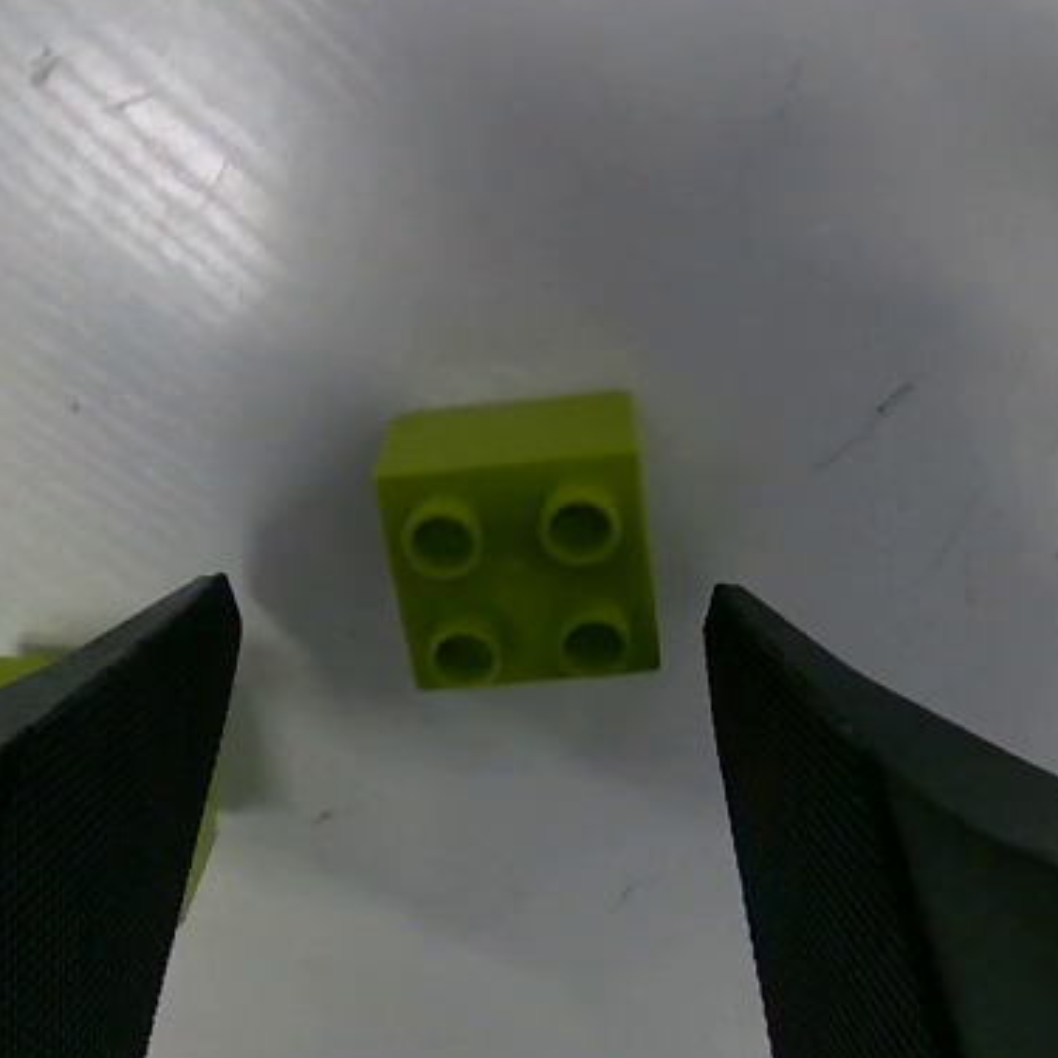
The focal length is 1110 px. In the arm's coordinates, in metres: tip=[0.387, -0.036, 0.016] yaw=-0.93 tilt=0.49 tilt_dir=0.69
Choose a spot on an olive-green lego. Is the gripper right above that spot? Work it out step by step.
Olive-green lego: pixel (509, 503)
Where the gripper would land: (465, 601)
Gap right in the picture ≈ 0.007 m
Gap up in the picture ≈ 0.022 m
Picture right, in the arm's axes = (cos(yaw), sin(yaw)) = (cos(-0.93), sin(-0.93)) = (0.598, -0.802)
Picture up, in the arm's axes = (-sin(yaw), cos(yaw)) = (0.802, 0.598)
Move = gap right × picture right + gap up × picture up = 0.007 × (0.598, -0.802) + 0.022 × (0.802, 0.598) = (0.022, 0.008) m
New position = tip + move = (0.387, -0.036) + (0.022, 0.008) = (0.409, -0.028) m
Distance to move = √(0.022² + 0.008²) = 0.023 m
Lined up (within 0.02 m)? 0.023 ≥ 0.02, so no
